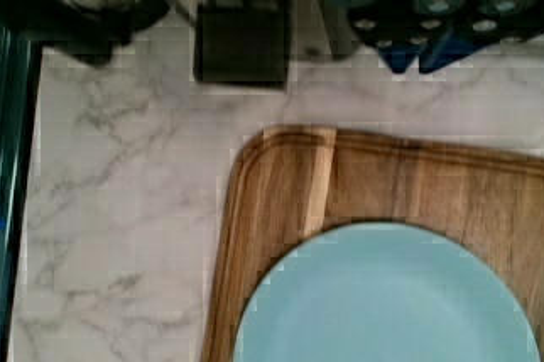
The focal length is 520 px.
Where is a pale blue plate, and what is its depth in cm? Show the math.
Pixel: (384, 325)
Endpoints: (245, 314), (524, 314)
Apparent size = 524 - 245 = 279 px
Physical size ≈ 22.7 cm
Depth = focal length * physical size / apparent size = 520 * 22.7 / 279 = 42.3 cm
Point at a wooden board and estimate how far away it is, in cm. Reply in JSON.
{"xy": [320, 180], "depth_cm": 45.8}
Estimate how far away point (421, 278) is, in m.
0.437
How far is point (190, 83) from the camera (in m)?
0.487
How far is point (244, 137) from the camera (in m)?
0.480
